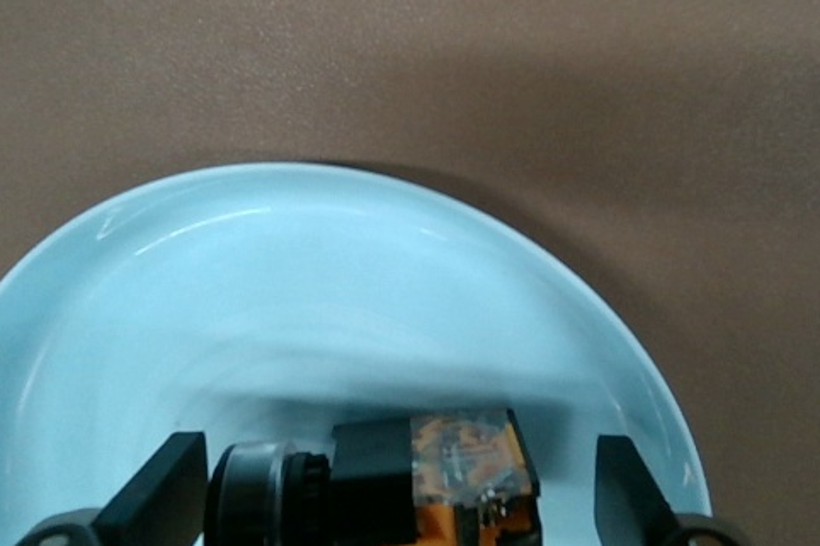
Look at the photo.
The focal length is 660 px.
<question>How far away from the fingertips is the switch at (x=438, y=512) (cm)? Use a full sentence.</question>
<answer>The separation between the fingertips and the switch at (x=438, y=512) measures 3.7 centimetres.</answer>
